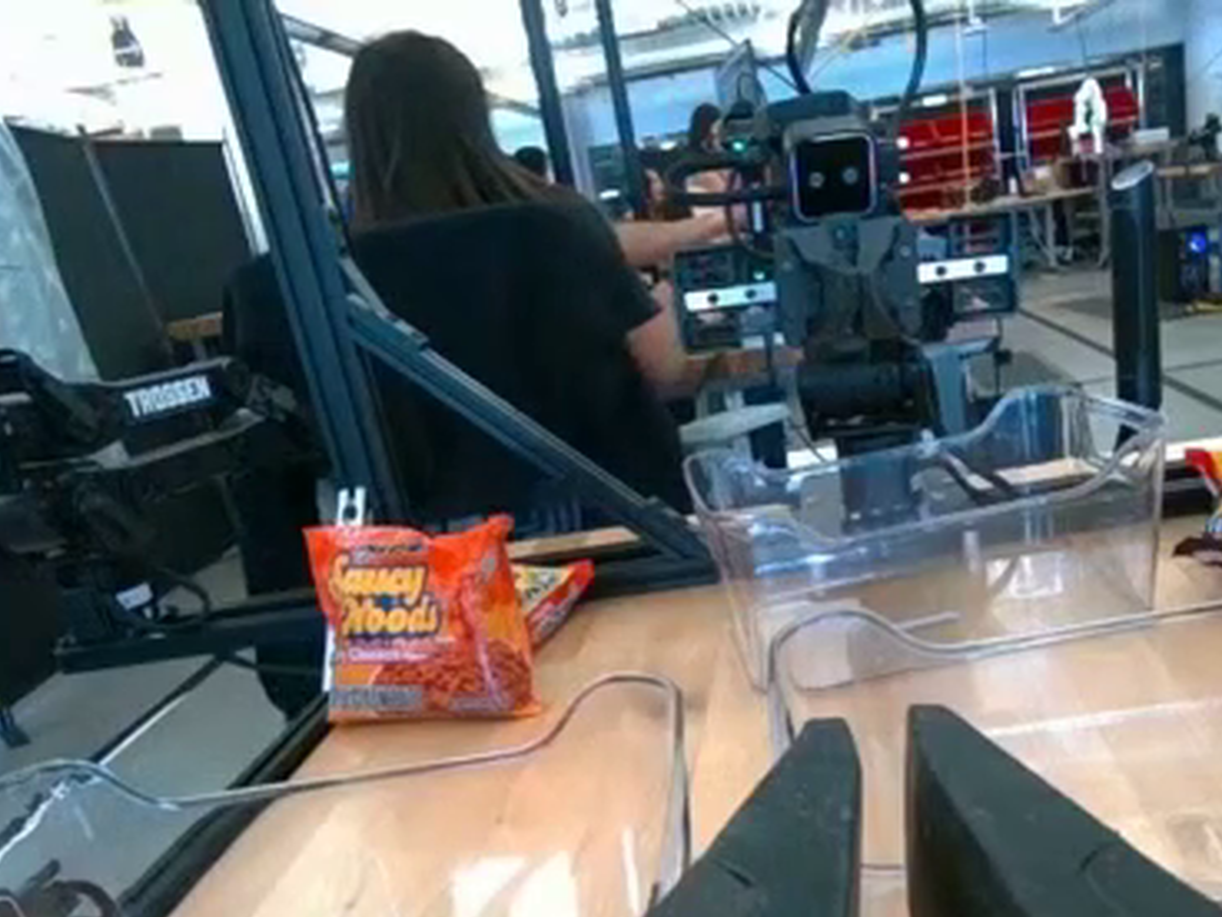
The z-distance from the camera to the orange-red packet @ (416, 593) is 0.61 metres.
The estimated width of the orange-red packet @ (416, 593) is 0.11 metres.
